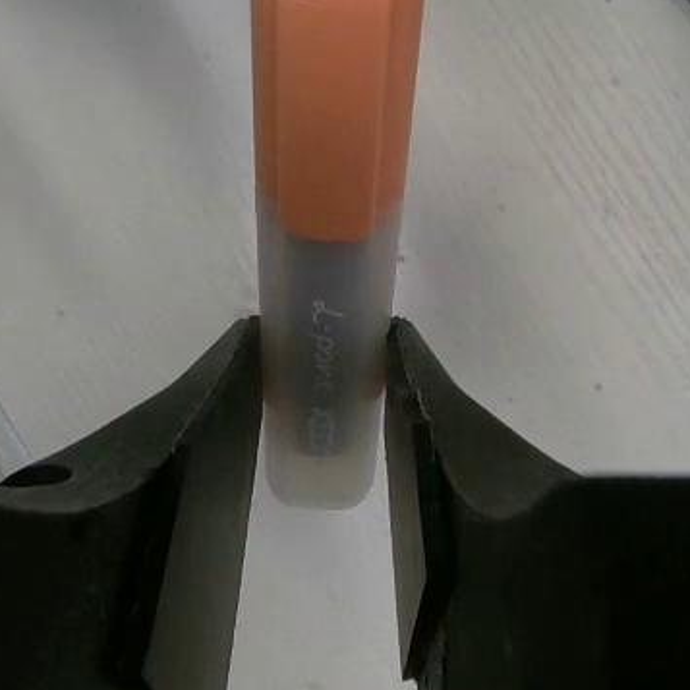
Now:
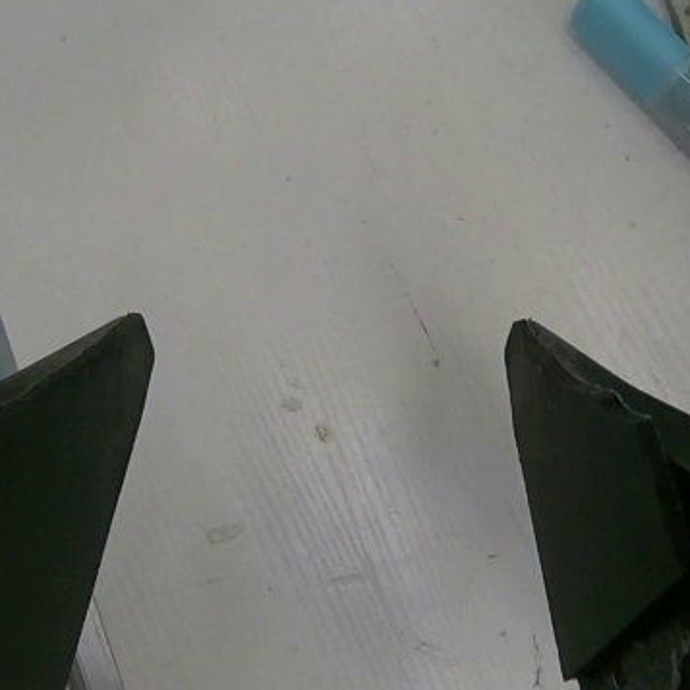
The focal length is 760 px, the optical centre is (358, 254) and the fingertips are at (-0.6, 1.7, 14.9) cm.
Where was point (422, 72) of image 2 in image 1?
out of view
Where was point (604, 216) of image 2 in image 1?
[583, 73]
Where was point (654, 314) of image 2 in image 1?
[641, 183]
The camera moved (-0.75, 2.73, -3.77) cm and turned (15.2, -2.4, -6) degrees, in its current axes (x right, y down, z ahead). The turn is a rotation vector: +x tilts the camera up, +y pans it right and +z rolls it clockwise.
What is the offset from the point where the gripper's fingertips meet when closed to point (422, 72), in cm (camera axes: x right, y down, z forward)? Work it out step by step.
Same point in image 1: out of view, so can't triangulate
Depth by eye ≈ 28.9 cm
Right of the camera = (x − centre x) × depth / focal length = (422 − 358) × 28.9 / 760 = 2.4 cm
Down from the camera = (y − centre y) × depth / focal length = (72 − 254) × 28.9 / 760 = -6.9 cm
Offset = (right, down, depth) − fingertips = (2.4, -6.9, 28.9) − (-0.6, 1.7, 14.9) = (3.0, -8.6, 14.0) cm
Would closing now pinch that exact spot? no
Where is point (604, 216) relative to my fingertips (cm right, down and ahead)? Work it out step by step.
Same point in image 1: (583, 73)
Lens distortion: small
Without the rotation = (583, 73) rotated by (-15.2, 2.4, 6) degrees = (620, 302)
Shift in y = 302 − 216 = 86 px
Pixels from centre = 302 − 254 = 48 px
Depth = (focal length × move down − pixels from centre × move ahead) / shift = (760 × 2.73 − 48 × (-3.77)) / 86 = (2074.8 − (-180.96)) / 86 = 2255.76 / 86 = 26.2 cm
Right of the camera = (x − centre x) × depth / focal length = (604 − 358) × 26.2 / 760 = 8.5 cm
Down from the camera = (y − centre y) × depth / focal length = (216 − 254) × 26.2 / 760 = -1.3 cm
Offset = (right, down, depth) − fingertips = (8.5, -1.3, 26.2) − (-0.6, 1.7, 14.9) = (9.1, -3.0, 11.3) cm
Would closing now pinch that exact spot? no
